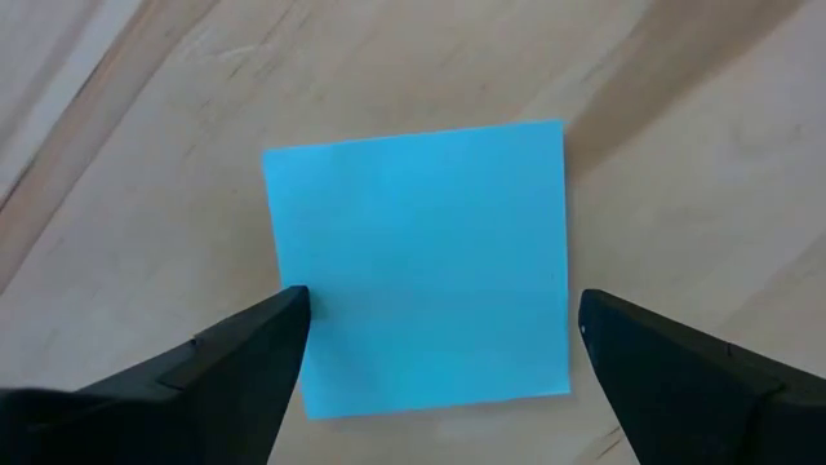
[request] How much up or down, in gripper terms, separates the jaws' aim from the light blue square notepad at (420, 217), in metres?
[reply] up 0.023
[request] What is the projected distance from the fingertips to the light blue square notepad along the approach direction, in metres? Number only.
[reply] 0.009
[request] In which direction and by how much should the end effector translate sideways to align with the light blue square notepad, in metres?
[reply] left 0.009
